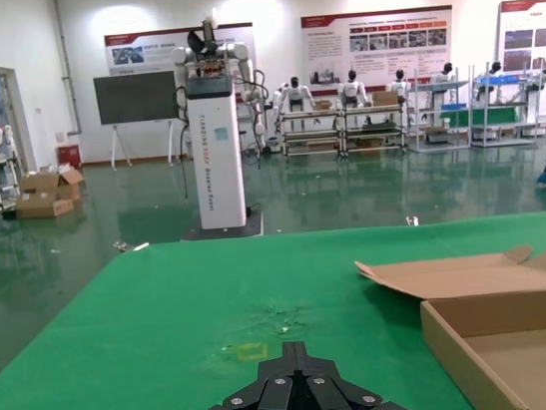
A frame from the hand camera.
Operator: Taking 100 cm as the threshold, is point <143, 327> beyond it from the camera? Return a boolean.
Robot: False
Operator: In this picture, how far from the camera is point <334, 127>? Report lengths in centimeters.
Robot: 588.4 cm.
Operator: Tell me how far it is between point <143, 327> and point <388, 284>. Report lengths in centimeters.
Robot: 37.0 cm.
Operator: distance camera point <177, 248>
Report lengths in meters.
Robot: 0.860 m.
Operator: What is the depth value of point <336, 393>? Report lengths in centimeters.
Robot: 13.4 cm.
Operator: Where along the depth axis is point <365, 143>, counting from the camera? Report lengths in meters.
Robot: 5.945 m.
